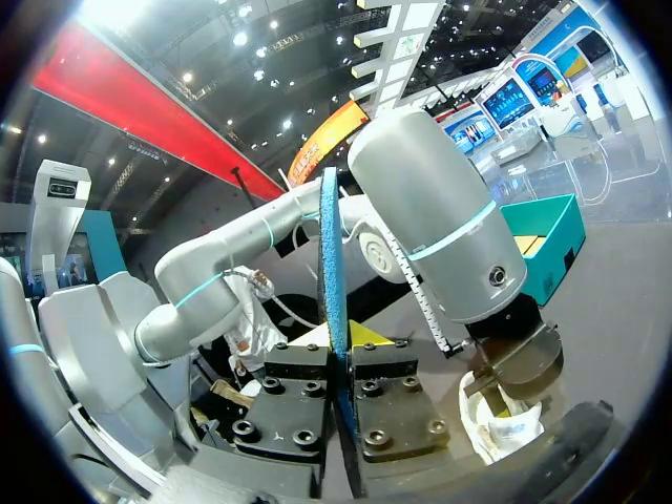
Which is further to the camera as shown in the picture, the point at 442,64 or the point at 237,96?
the point at 442,64

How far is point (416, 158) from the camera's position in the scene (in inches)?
5.77

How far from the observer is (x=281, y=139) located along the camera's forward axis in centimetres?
654.3

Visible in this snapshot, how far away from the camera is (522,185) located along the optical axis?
3986 millimetres

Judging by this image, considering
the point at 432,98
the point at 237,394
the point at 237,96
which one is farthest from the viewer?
the point at 432,98

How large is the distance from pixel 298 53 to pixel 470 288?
6057mm

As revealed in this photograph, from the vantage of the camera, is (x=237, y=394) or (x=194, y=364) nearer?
(x=237, y=394)

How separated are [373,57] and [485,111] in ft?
14.47

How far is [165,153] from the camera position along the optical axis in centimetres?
408.7

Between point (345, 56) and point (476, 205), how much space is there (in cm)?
665.1

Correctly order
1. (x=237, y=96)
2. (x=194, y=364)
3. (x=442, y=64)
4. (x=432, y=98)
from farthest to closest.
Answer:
(x=432, y=98) → (x=442, y=64) → (x=237, y=96) → (x=194, y=364)

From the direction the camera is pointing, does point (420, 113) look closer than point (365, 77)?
Yes

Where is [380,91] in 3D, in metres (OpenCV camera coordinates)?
(1.289, -4.884, 5.979)

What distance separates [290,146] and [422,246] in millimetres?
7652

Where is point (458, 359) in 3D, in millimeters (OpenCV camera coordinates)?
(278, 278, 421)

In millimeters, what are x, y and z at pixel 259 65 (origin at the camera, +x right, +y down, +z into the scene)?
(-1914, -4172, 3779)

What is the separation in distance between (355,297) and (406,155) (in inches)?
107.26

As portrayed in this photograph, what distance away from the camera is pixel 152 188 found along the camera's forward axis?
4.66 metres

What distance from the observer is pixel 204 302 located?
0.34m

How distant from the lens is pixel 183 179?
5268 millimetres

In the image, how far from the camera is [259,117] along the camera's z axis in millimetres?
5361

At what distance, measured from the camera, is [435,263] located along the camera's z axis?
15.6 centimetres

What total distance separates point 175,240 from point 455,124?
34.217 feet
